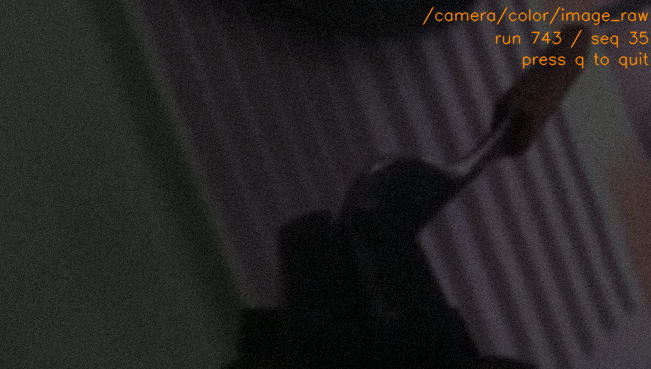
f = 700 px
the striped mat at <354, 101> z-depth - 25 cm
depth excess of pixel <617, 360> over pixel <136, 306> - 17 cm
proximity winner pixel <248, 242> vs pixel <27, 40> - pixel <27, 40>
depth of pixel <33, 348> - 15 cm
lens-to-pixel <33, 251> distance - 16 cm
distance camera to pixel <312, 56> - 24 cm
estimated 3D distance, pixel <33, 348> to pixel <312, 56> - 13 cm
